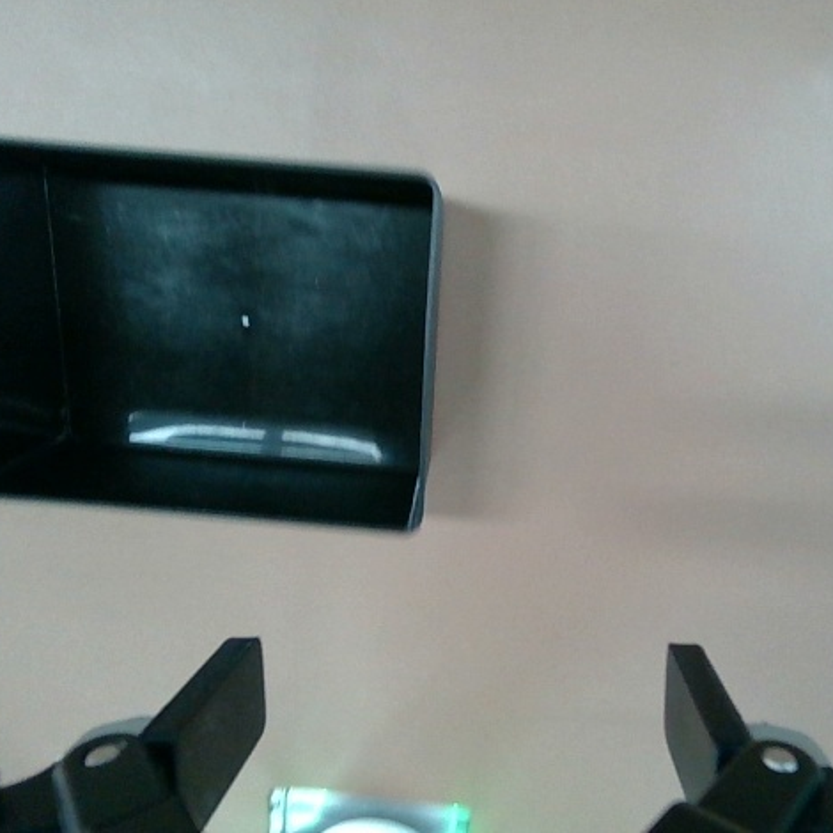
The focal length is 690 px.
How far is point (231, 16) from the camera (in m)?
0.491
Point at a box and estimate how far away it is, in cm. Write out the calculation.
Location: (183, 332)
Endpoints: (170, 507), (198, 157)
Apparent span = √((198 - 170)² + (507 - 157)²) = 351 px
True span ≈ 25.4 cm
Depth = focal length × true span / apparent span = 690 × 25.4 / 351 = 49.9 cm
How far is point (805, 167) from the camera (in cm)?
51.0
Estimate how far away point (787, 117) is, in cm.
50.1
